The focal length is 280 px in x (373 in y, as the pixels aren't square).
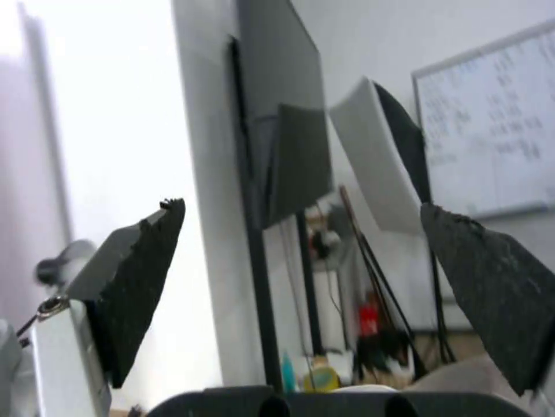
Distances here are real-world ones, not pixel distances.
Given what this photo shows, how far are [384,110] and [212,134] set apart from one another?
1.000 meters

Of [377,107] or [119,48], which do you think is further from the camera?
[377,107]

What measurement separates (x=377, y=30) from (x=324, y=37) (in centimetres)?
46.9

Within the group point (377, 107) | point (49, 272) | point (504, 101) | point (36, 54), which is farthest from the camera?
point (504, 101)

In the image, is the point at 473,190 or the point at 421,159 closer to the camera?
the point at 421,159

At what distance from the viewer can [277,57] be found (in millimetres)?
926

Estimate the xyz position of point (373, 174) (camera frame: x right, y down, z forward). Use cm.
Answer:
(54.4, -14.3, 159.5)

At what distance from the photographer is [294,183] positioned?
0.943 meters

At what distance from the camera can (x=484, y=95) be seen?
6.941 feet

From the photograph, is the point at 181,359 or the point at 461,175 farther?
the point at 461,175

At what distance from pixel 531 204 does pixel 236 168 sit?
91.97 inches

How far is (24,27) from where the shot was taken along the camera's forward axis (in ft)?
3.019

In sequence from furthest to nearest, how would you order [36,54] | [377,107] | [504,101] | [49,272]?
[504,101], [377,107], [36,54], [49,272]

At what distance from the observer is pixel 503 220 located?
228.2 cm

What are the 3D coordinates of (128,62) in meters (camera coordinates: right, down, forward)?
(-0.417, -0.306, 0.790)

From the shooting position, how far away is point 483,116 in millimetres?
2137

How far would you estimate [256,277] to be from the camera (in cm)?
84.9

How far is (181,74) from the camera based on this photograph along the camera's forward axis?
75.6 cm

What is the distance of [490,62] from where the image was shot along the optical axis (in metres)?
2.076

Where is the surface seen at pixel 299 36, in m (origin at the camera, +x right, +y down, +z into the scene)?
(0.094, -0.541, 1.191)

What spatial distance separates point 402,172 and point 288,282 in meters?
0.707

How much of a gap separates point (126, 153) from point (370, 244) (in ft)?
7.523

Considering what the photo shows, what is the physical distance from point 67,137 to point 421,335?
2.777 m
